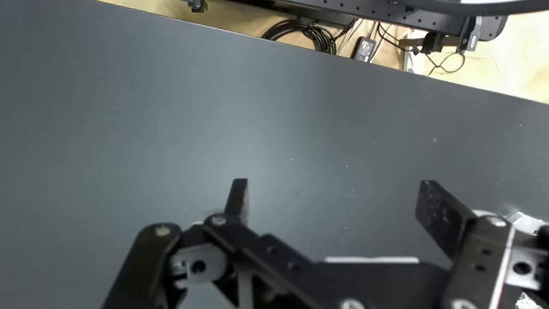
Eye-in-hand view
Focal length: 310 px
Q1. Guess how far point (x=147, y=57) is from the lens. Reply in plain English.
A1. Point (x=147, y=57) appears at a camera distance of 54.1 cm.

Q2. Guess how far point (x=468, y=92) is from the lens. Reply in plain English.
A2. Point (x=468, y=92) appears at a camera distance of 63.7 cm.

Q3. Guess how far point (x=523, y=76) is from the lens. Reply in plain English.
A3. Point (x=523, y=76) appears at a camera distance of 145.4 cm.

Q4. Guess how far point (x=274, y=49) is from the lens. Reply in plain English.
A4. Point (x=274, y=49) appears at a camera distance of 56.3 cm.

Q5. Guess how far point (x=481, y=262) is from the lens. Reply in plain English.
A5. Point (x=481, y=262) appears at a camera distance of 8.7 cm.

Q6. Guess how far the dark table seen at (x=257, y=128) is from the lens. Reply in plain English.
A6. The dark table seen at (x=257, y=128) appears at a camera distance of 61.0 cm.

